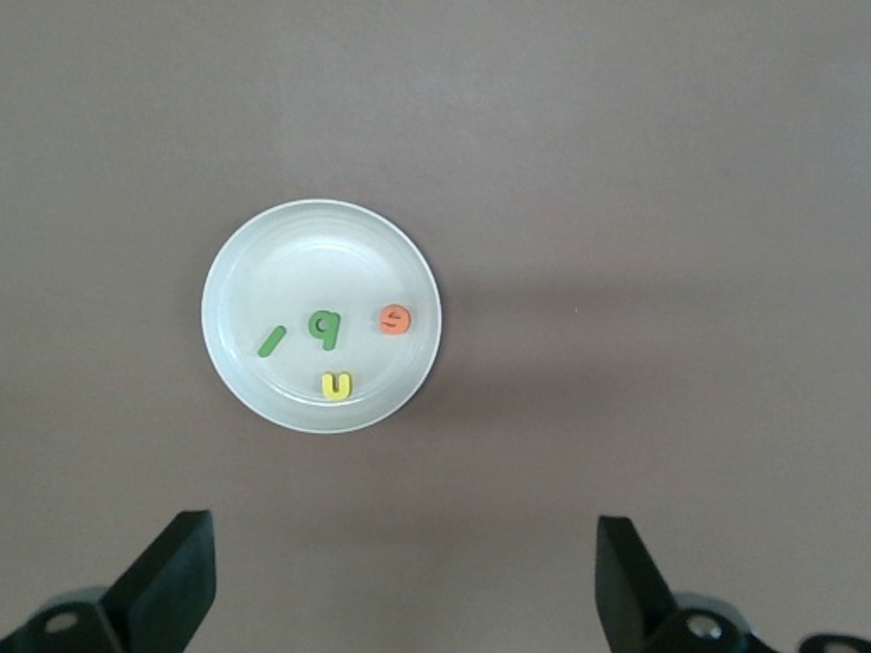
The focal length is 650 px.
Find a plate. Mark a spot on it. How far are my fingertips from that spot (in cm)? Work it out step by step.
Where the fingertips would meet: at (411, 529), depth ≈ 16.4 cm
Plate: at (321, 314), depth ≈ 55.5 cm
Ahead = object depth − fingertip depth = 55.5 − 16.4 = 39.1 cm
Right of the fingertips ≈ -10.2 cm
Down from the fingertips ≈ -4.1 cm
Distance = √(ahead² + right² + down²) = √(39.1² + (-10.2)² + (-4.1)²) = 40.6 cm
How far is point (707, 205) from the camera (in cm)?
54.6
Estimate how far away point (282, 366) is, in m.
0.566
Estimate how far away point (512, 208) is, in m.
0.546
